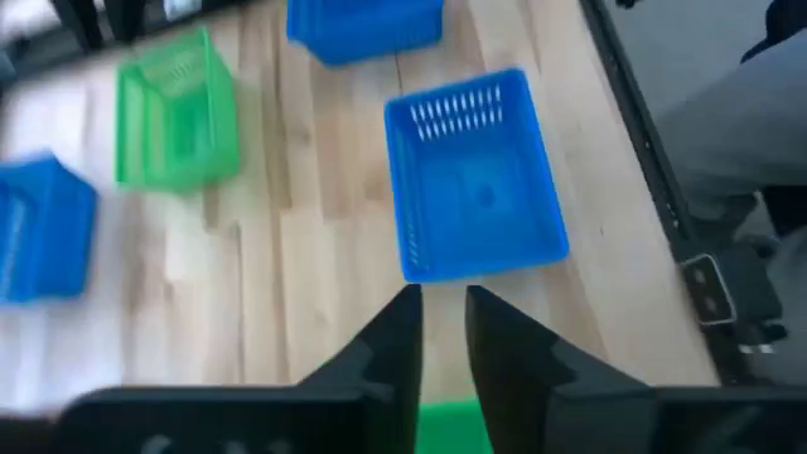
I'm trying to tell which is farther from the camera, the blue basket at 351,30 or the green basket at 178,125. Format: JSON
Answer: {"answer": "green basket"}
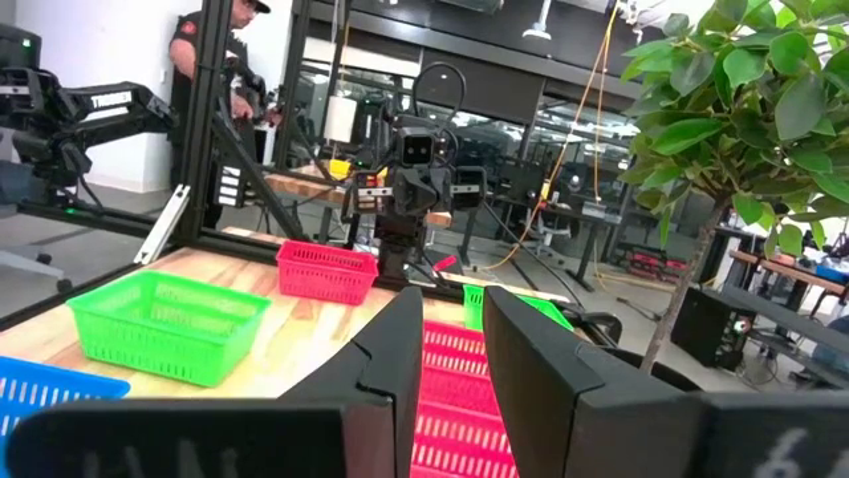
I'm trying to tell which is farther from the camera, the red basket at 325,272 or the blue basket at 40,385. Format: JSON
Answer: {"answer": "red basket"}
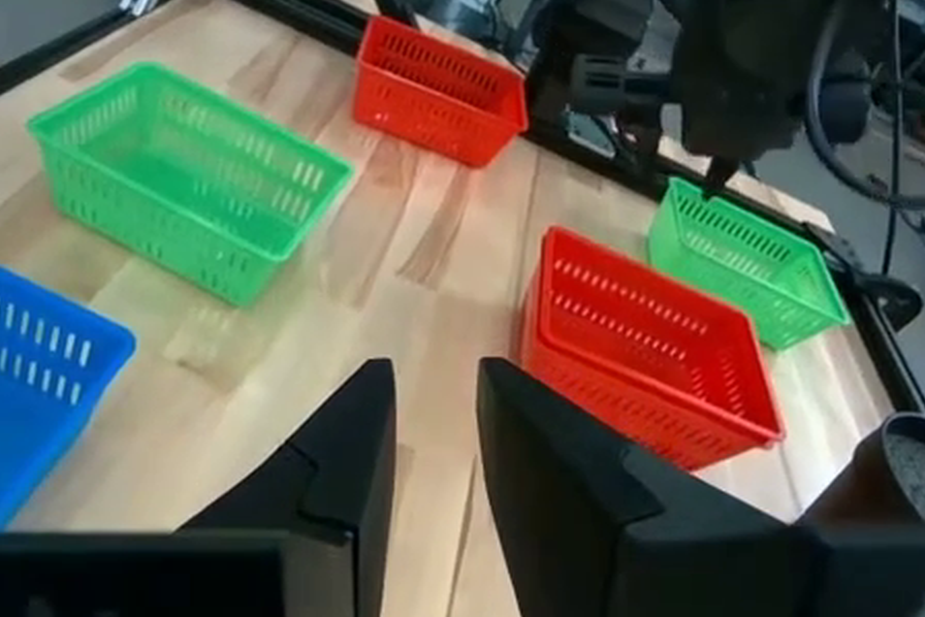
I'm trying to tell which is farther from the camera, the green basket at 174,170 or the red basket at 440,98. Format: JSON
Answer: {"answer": "red basket"}
